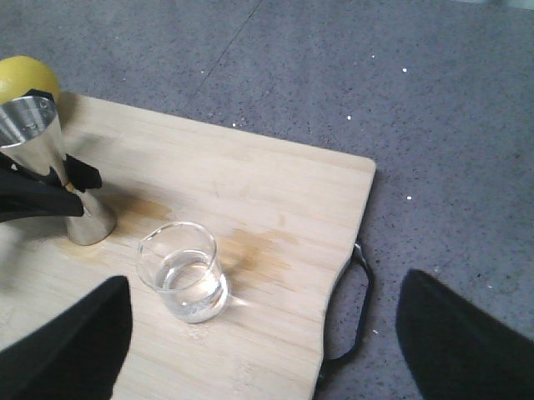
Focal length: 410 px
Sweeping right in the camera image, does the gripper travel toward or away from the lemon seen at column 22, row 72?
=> away from
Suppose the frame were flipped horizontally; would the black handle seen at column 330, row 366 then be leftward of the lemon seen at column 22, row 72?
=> yes
